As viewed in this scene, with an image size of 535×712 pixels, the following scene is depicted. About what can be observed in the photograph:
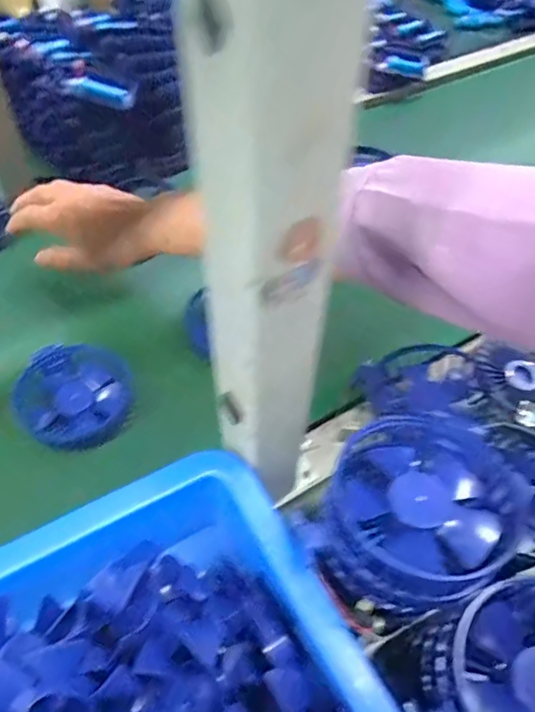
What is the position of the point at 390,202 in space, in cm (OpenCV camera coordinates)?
(6.8, -8.5, 29.3)

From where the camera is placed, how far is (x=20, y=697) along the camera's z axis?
0.22 m

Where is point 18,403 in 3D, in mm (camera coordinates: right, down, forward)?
(-195, 37, 383)

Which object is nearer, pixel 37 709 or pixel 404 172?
pixel 37 709

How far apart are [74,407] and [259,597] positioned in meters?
0.21

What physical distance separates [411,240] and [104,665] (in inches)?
11.06

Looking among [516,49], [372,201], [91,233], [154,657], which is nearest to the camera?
[154,657]

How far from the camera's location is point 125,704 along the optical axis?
0.755ft

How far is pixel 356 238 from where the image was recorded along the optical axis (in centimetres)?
31.7

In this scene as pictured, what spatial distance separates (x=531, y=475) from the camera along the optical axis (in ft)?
1.19

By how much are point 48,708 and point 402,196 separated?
31.9 cm

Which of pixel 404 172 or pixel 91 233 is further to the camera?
pixel 91 233

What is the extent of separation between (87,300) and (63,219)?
9.8 centimetres

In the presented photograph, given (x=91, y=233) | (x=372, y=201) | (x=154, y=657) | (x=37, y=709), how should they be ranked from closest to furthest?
(x=37, y=709) → (x=154, y=657) → (x=372, y=201) → (x=91, y=233)

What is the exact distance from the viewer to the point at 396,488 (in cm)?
25.8

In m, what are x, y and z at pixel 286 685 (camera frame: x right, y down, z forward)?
(0.010, 0.166, 0.242)

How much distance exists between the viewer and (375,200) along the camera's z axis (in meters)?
0.30

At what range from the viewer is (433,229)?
0.919ft

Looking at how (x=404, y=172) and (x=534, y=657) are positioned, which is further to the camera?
(x=404, y=172)

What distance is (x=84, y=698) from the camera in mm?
229

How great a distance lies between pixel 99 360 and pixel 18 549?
0.19m

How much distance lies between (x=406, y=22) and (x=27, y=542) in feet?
3.06

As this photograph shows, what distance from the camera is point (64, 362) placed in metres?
0.41
